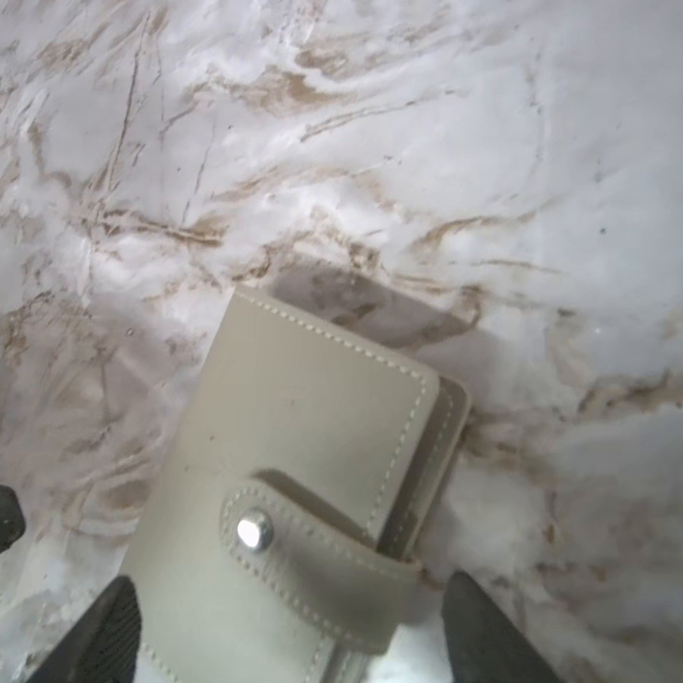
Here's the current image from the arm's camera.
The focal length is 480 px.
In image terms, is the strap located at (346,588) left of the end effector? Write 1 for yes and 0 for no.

0

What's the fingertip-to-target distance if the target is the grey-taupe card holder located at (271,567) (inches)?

0.8 in.

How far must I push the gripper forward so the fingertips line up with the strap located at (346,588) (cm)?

0.9 cm.

